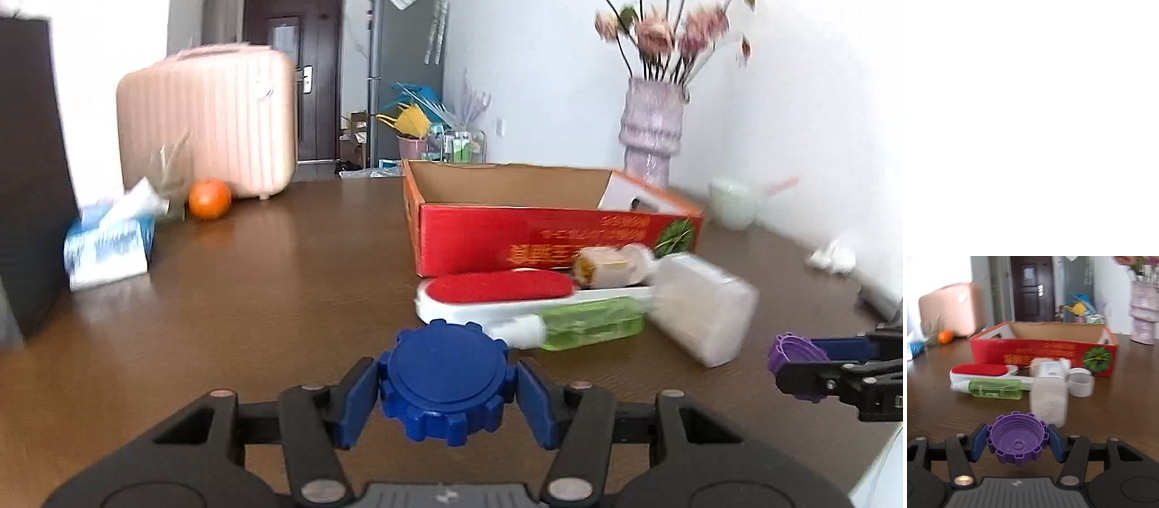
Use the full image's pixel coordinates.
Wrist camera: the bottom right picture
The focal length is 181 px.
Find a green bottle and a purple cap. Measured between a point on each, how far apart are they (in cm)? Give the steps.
Green bottle: pixel (995, 388), depth ≈ 28.9 cm
Purple cap: pixel (1017, 441), depth ≈ 12.8 cm
Gap across the image ≈ 5.0 cm
Depth gap = 28.9 - 12.8 = 16.1 cm
Distance = √(gap across the image² + depth gap²) = √(5.0² + 16.1²) = 16.9 cm
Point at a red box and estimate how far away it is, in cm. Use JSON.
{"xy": [1041, 353], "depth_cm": 36.7}
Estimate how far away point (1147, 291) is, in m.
0.451
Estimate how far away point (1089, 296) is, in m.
2.684
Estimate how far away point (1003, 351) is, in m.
0.390
